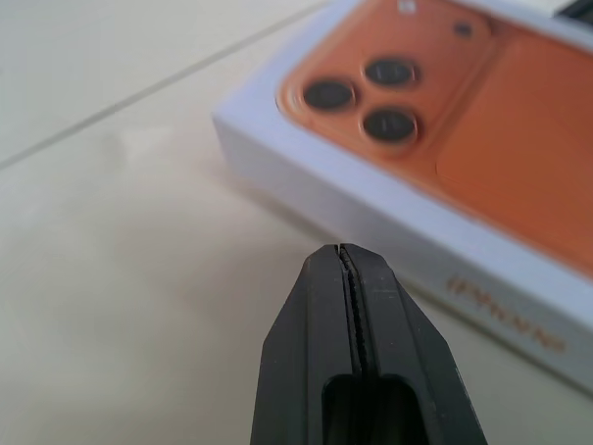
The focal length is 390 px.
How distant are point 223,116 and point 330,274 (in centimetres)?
6.0

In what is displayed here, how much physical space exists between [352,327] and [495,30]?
0.105 m

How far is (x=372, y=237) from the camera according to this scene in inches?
4.09

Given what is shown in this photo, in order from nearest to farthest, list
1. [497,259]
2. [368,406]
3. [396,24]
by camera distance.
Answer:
[368,406]
[497,259]
[396,24]

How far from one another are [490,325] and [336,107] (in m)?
0.072

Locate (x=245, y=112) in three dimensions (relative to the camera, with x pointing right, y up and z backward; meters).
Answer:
(-0.014, 0.032, -0.110)

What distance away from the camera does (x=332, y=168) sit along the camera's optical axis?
0.325ft

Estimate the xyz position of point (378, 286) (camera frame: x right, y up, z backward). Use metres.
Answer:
(0.015, -0.012, -0.071)

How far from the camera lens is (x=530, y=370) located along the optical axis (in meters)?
0.099

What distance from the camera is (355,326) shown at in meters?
0.065

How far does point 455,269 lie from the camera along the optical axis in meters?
0.092

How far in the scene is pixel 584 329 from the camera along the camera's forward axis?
81mm

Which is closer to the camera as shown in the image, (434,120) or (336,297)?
(336,297)

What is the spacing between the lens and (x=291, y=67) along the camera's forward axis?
0.118 metres

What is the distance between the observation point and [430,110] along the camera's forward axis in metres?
0.104

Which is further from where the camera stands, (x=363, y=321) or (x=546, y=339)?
(x=546, y=339)

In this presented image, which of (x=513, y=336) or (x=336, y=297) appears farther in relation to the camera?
(x=513, y=336)

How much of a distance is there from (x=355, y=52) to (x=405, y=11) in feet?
0.087

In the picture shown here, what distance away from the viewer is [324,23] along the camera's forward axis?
0.127 metres

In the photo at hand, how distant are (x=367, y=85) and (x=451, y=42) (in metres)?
0.033

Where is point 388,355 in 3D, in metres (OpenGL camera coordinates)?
(0.014, -0.021, -0.059)

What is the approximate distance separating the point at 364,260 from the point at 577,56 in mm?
97

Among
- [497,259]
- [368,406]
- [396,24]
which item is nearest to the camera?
[368,406]
